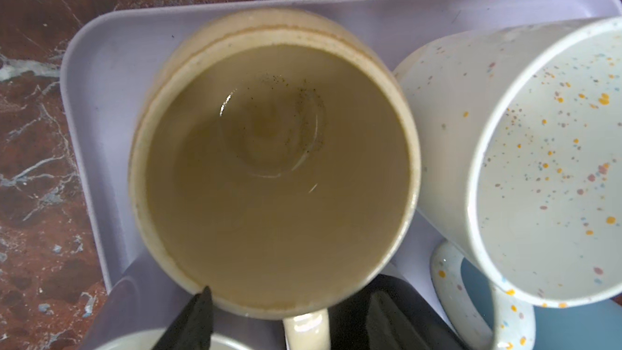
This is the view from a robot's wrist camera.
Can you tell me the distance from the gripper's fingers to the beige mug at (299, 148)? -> 8.3 cm.
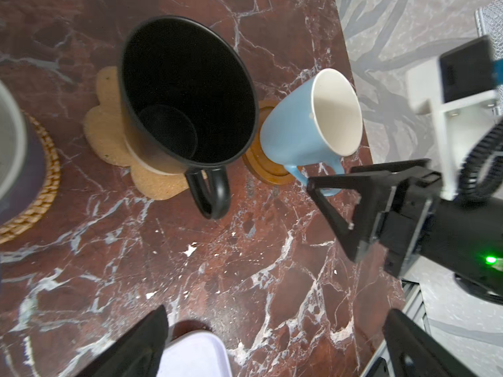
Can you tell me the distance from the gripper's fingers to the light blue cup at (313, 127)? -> 16.0 cm.
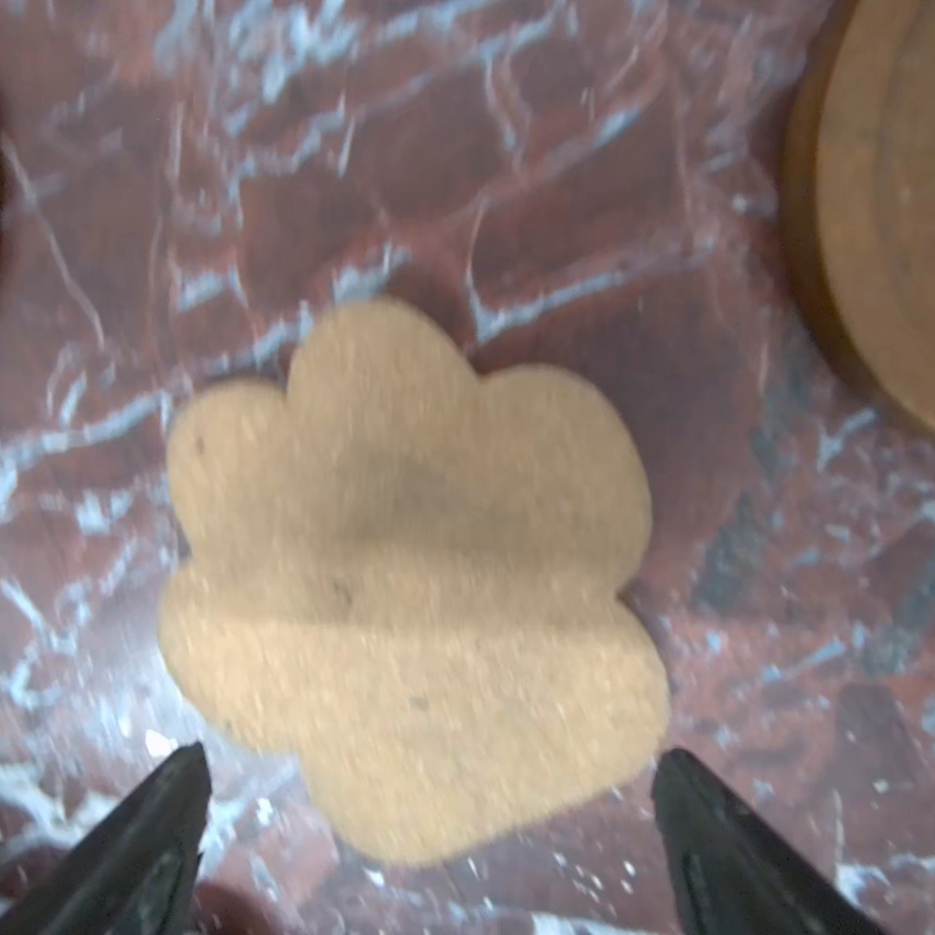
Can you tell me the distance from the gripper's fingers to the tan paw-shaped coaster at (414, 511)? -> 4.9 cm.
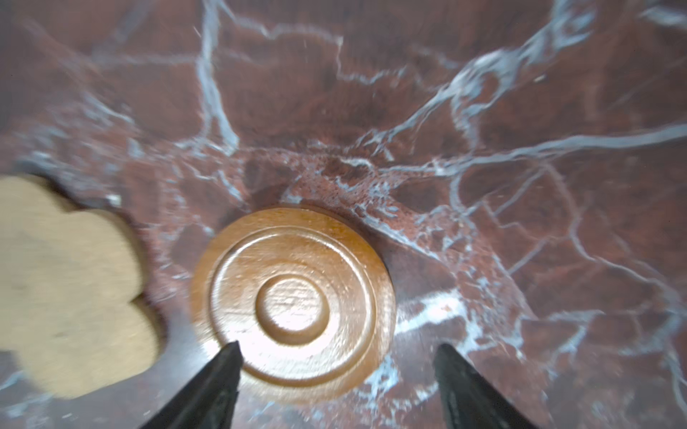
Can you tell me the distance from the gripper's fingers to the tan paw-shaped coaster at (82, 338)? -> 15.3 cm.
